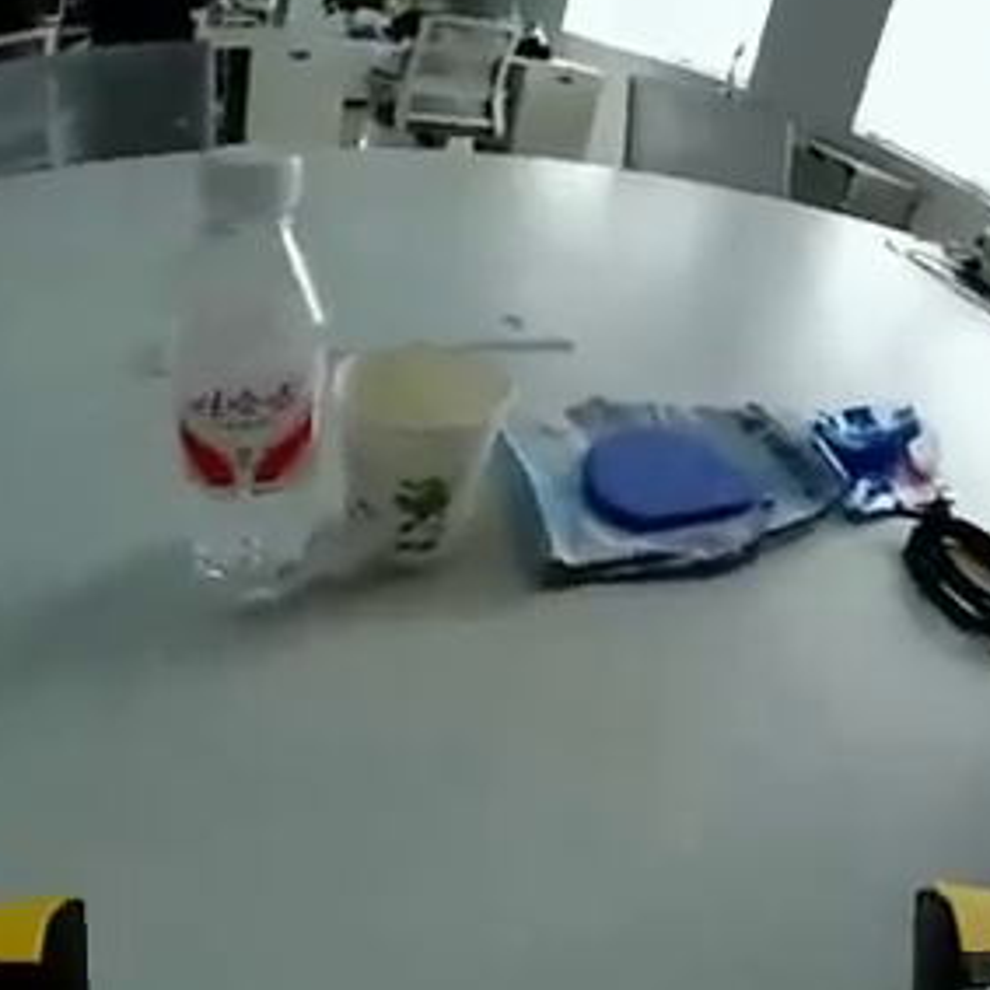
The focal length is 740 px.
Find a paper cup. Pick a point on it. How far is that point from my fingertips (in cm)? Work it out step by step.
Where the fingertips would meet: at (485, 864), depth ≈ 12.4 cm
Paper cup: at (414, 515), depth ≈ 29.6 cm
Forward = object depth − fingertip depth = 29.6 − 12.4 = 17.2 cm
Right of the fingertips ≈ -3.2 cm
Down from the fingertips ≈ -7.6 cm
Distance = √(forward² + right² + down²) = √(17.2² + (-3.2)² + (-7.6)²) = 19.1 cm
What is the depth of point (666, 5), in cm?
284.1
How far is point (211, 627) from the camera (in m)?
0.279
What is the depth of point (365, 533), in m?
0.308
